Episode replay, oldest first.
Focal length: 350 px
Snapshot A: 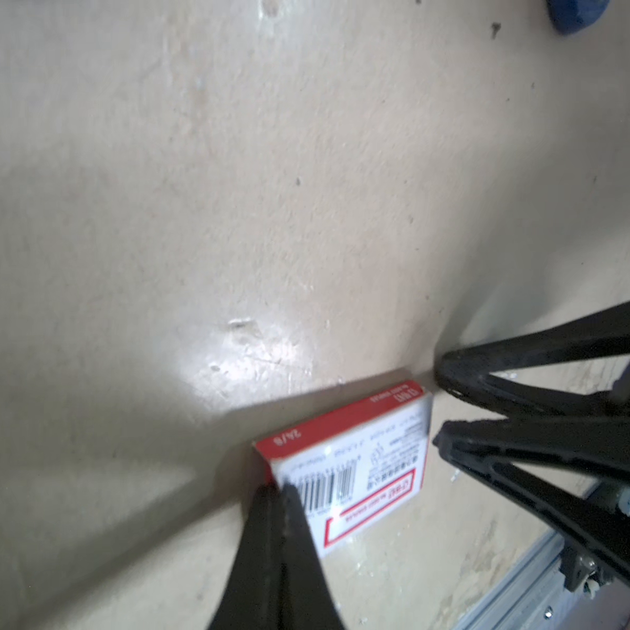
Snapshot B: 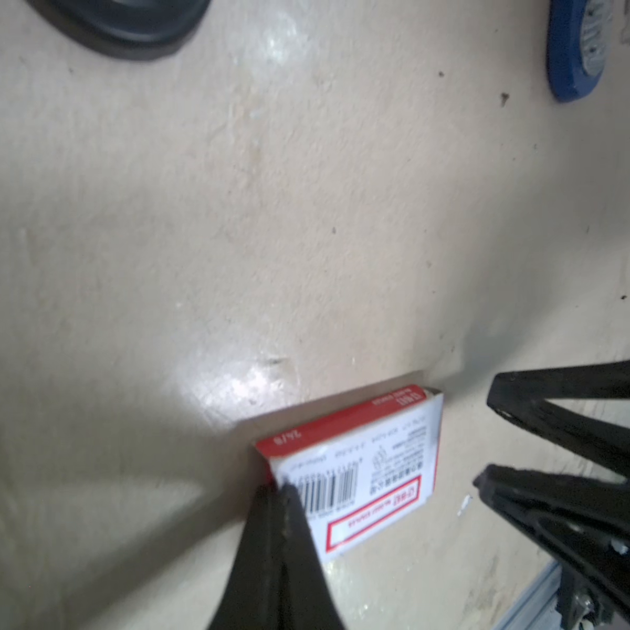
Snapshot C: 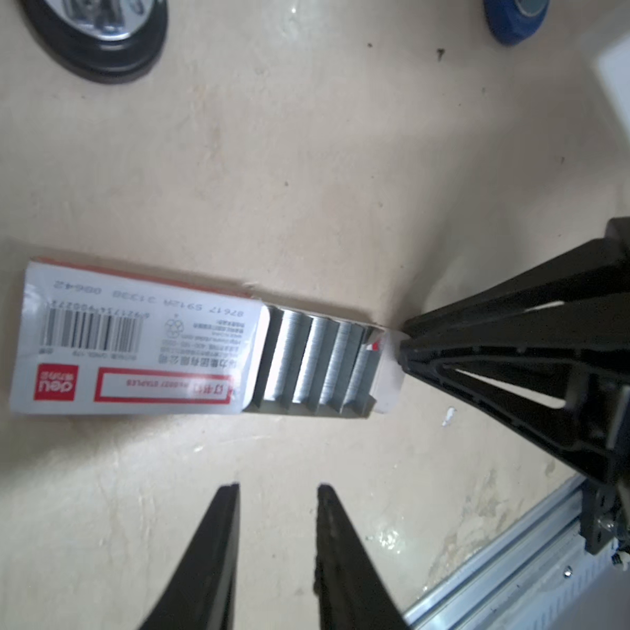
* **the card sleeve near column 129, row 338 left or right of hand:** left
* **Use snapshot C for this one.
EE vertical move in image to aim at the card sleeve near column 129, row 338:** up
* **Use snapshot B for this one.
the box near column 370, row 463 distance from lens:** 0.108 meters
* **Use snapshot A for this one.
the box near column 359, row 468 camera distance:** 0.110 meters
